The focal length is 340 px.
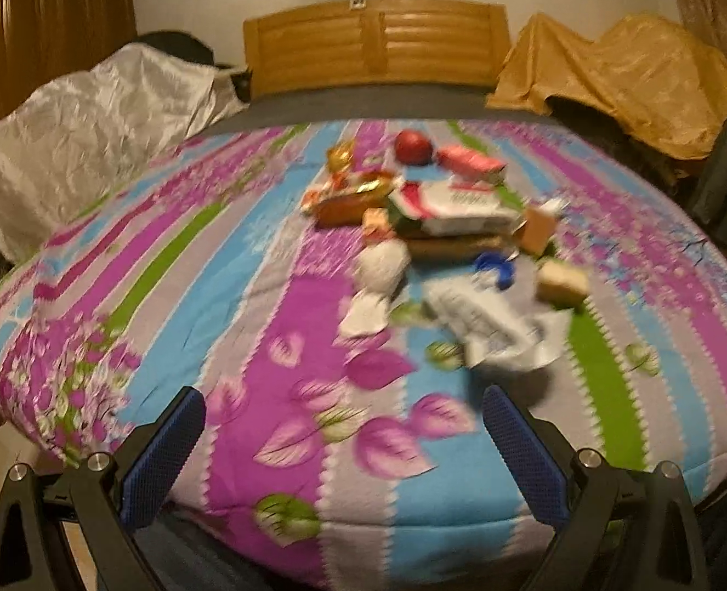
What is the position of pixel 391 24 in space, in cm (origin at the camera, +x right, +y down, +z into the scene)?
(17.7, -146.7, 138.6)

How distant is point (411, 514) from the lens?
160 millimetres

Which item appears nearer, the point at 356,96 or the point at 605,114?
the point at 605,114

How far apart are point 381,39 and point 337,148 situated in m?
1.430

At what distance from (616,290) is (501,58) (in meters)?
1.786

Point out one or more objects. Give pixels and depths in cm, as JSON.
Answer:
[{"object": "red apple", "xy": [414, 147], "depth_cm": 56.9}, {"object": "white ball", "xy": [384, 263], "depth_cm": 29.5}, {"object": "tan block", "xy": [562, 280], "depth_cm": 26.9}, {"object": "blue cap", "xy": [499, 266], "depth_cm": 31.5}, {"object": "crumpled white wrapper", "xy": [496, 324], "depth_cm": 21.2}, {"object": "bed", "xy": [255, 362], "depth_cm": 24.5}]

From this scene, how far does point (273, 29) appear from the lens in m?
1.436

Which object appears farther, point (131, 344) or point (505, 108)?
point (505, 108)

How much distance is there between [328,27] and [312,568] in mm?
2091

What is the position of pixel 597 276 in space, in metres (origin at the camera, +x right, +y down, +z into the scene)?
(0.259, -0.021, 0.305)

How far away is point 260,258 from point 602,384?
1.166ft

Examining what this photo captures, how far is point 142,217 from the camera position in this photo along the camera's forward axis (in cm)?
51.4

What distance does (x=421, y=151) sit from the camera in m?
0.571

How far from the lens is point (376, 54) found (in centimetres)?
149.5

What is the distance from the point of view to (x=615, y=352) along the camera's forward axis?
0.224 meters

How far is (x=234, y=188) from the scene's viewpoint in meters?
0.568

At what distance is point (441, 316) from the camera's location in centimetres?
27.1

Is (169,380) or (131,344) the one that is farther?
(131,344)
